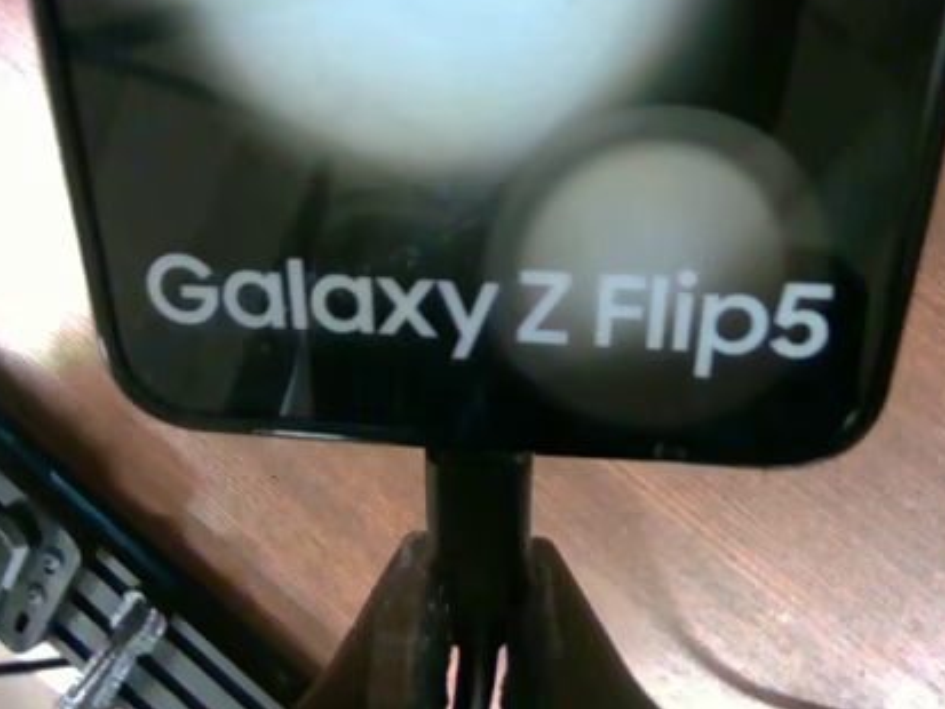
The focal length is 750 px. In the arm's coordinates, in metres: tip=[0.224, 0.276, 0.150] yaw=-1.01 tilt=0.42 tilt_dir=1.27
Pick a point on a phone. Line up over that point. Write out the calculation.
Phone: at (506, 140)
Spot straight below the gripper: (490, 573)
Gap right in the image ≈ 0.010 m
Gap up in the image ≈ 0.052 m
Image right, in the arm's axes = (cos(yaw), sin(yaw)) = (cos(-1.01), sin(-1.01)) = (0.532, -0.847)
Image up, in the arm's axes = (-sin(yaw), cos(yaw)) = (0.847, 0.532)
Move = gap right · image right + gap up · image up = 0.010 · (0.532, -0.847) + 0.052 · (0.847, 0.532) = (0.049, 0.019) m
New position = tip + move = (0.224, 0.276) + (0.049, 0.019) = (0.273, 0.295) m
Length of the move = √(0.049² + 0.019²) = 0.053 m
Lined up before moving (within 0.02 m)? 0.053 ≥ 0.02, so no
